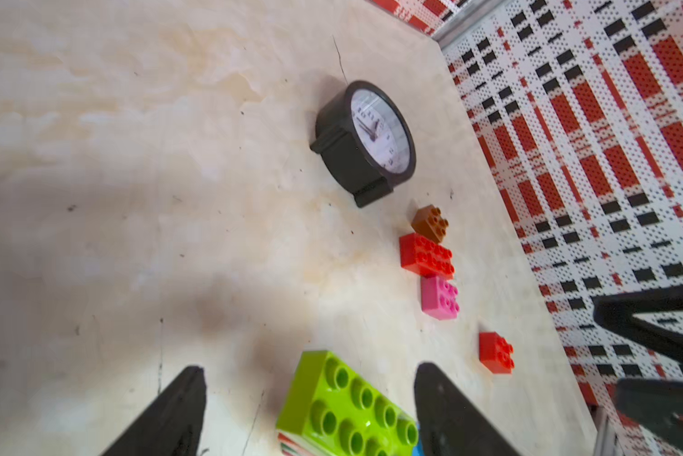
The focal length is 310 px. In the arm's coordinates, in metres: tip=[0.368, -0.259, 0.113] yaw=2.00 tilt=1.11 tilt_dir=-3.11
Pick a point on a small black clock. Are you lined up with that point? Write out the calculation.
Small black clock: at (372, 120)
Going straight down, the gripper lands at: (193, 383)
Gap right in the picture ≈ 0.130 m
Gap up in the picture ≈ 0.221 m
Picture right, in the arm's axes = (cos(yaw), sin(yaw)) = (cos(2.00), sin(2.00)) = (-0.416, 0.909)
Picture up, in the arm's axes = (-sin(yaw), cos(yaw)) = (-0.909, -0.416)
Move = gap right × picture right + gap up × picture up = 0.130 × (-0.416, 0.909) + 0.221 × (-0.909, -0.416) = (-0.255, 0.026) m
New position = tip + move = (0.368, -0.259) + (-0.255, 0.026) = (0.113, -0.233) m
Distance to move = √((-0.255)² + 0.026²) = 0.256 m
Lined up (within 0.02 m)? 0.256 ≥ 0.02, so no
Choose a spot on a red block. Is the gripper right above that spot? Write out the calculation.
Red block: at (427, 257)
Going straight down, the gripper lands at: (193, 383)
Gap right in the picture ≈ 0.206 m
Gap up in the picture ≈ 0.104 m
Picture right, in the arm's axes = (cos(yaw), sin(yaw)) = (cos(2.00), sin(2.00)) = (-0.416, 0.909)
Picture up, in the arm's axes = (-sin(yaw), cos(yaw)) = (-0.909, -0.416)
Move = gap right × picture right + gap up × picture up = 0.206 × (-0.416, 0.909) + 0.104 × (-0.909, -0.416) = (-0.180, 0.144) m
New position = tip + move = (0.368, -0.259) + (-0.180, 0.144) = (0.188, -0.115) m
Distance to move = √((-0.180)² + 0.144²) = 0.231 m
Lined up (within 0.02 m)? 0.231 ≥ 0.02, so no
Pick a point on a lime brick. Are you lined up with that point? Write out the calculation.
Lime brick: at (338, 415)
Going straight down, the gripper lands at: (193, 383)
Gap right in the picture ≈ 0.034 m
Gap up in the picture ≈ -0.011 m
Picture right, in the arm's axes = (cos(yaw), sin(yaw)) = (cos(2.00), sin(2.00)) = (-0.416, 0.909)
Picture up, in the arm's axes = (-sin(yaw), cos(yaw)) = (-0.909, -0.416)
Move = gap right × picture right + gap up × picture up = 0.034 × (-0.416, 0.909) + (-0.011) × (-0.909, -0.416) = (-0.004, 0.035) m
New position = tip + move = (0.368, -0.259) + (-0.004, 0.035) = (0.364, -0.224) m
Distance to move = √((-0.004)² + 0.035²) = 0.035 m
Lined up (within 0.02 m)? 0.035 ≥ 0.02, so no
